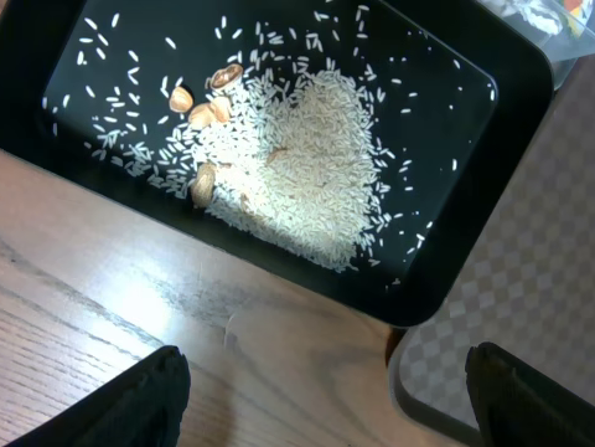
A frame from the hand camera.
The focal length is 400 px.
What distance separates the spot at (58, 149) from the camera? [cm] 23.5 cm
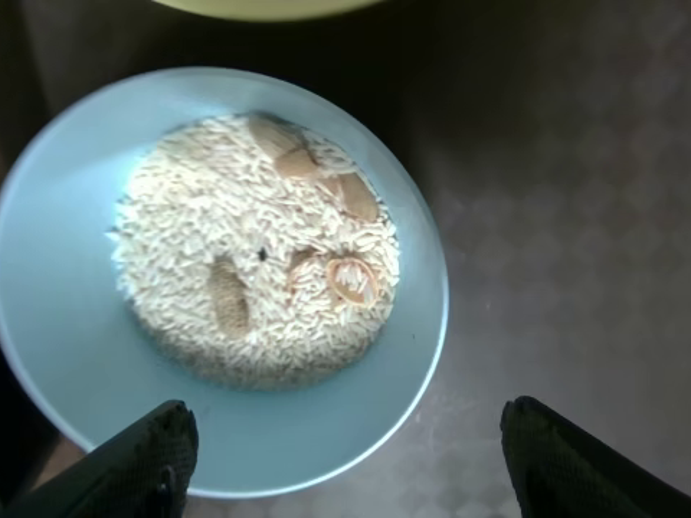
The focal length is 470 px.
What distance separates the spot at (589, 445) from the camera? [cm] 7.1 cm
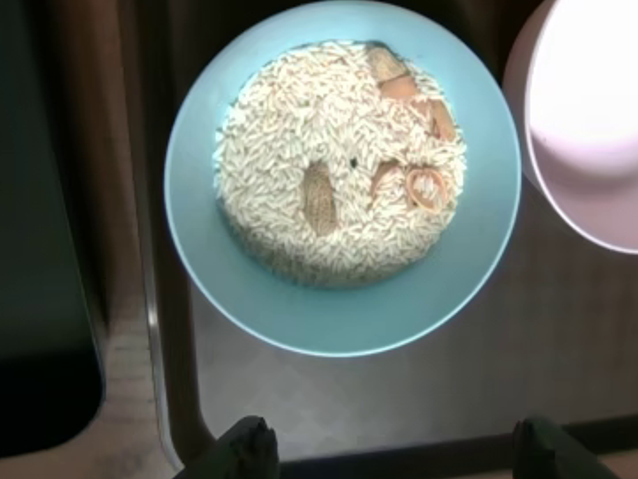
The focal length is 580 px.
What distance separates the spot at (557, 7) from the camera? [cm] 17.9 cm
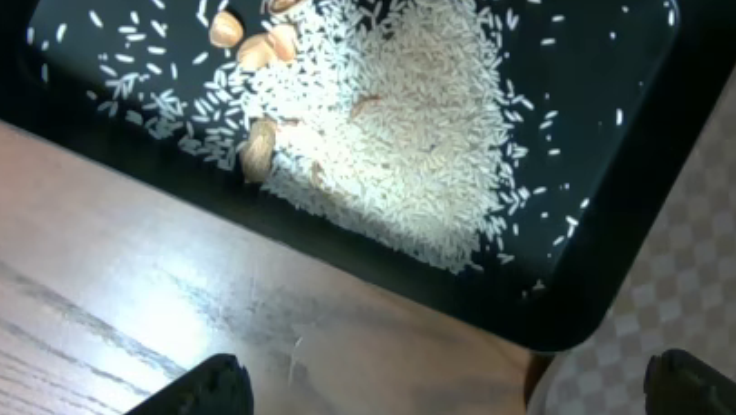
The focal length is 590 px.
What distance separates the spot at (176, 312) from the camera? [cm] 27.3 cm
